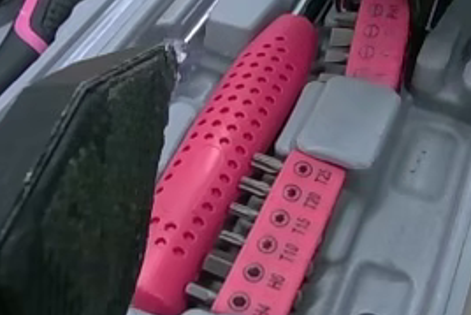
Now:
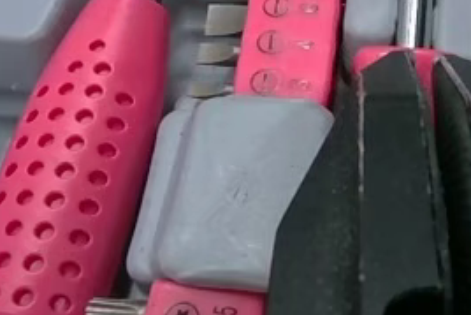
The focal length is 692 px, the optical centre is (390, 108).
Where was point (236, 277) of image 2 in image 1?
[335, 156]
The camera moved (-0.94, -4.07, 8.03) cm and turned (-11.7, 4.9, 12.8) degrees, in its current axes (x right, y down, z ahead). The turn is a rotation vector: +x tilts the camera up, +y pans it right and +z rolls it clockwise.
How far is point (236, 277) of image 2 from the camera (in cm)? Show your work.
Match in image 1: (335, 156)
Lens distortion: small
Corrected for the turn = (335, 156) rotated by (11.7, -4.9, -12.8) degrees = (271, 33)
Parallax in y = 33 − 277 = -244 px
Pixels from centre = 33 − 108 = -75 px
Depth = (focal length × move down − pixels from centre × move ahead) ÷ parallax = (692 × (-4.07) − (-75) × 8.03) ÷ (-244) = (-2816.44 − (-602.25)) ÷ (-244) = -2214.19 ÷ (-244) = 9.1 cm
